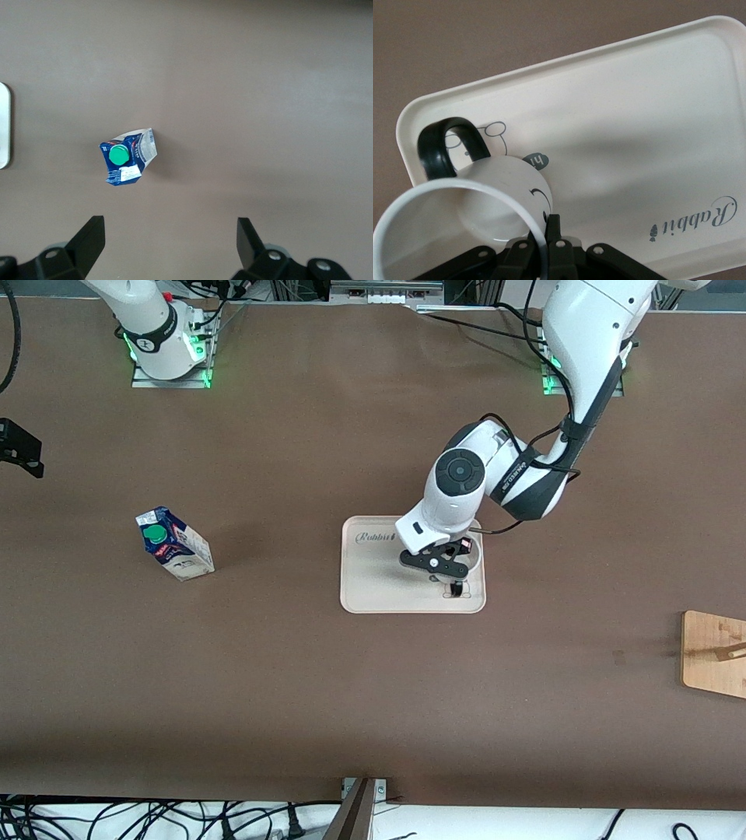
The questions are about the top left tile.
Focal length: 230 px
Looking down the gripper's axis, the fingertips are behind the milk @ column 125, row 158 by 21.7 cm.
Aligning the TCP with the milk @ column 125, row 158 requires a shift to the left.
